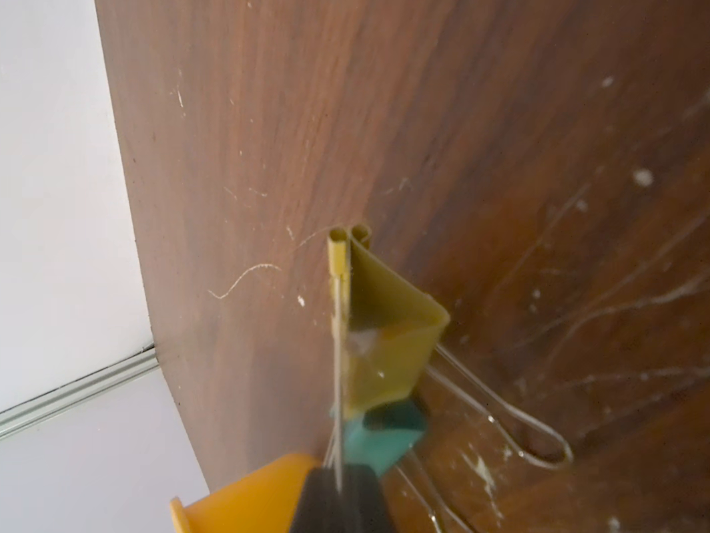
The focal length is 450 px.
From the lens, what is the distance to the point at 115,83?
0.375m

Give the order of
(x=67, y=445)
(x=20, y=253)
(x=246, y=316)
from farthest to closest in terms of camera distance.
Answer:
(x=67, y=445), (x=20, y=253), (x=246, y=316)

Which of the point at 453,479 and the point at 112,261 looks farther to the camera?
the point at 112,261

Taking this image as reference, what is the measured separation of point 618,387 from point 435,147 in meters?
0.055

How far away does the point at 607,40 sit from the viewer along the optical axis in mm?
68

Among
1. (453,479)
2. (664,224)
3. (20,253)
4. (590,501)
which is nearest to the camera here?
(664,224)

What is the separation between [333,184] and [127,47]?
26.4cm

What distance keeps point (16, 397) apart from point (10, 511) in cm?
16.2

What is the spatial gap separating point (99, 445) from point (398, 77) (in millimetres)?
833

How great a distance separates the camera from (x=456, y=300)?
11.2cm

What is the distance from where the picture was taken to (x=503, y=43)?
0.081 meters

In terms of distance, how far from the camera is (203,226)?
0.275 metres

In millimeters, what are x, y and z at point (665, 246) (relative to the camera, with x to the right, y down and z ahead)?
(46, -3, 71)

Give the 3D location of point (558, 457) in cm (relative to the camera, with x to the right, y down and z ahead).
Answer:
(4.3, 3.7, 10.2)

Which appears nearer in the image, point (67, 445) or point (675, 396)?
point (675, 396)

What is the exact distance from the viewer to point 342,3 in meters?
0.110

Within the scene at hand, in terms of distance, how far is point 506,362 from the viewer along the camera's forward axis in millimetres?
104

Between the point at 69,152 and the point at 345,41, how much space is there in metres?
0.457

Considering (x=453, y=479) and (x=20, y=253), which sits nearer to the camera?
(x=453, y=479)

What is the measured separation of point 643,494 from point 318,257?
10.7 cm

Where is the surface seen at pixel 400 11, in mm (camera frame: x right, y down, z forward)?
(10, -52, 97)

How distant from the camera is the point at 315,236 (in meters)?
0.160

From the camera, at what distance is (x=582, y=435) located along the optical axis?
95 mm
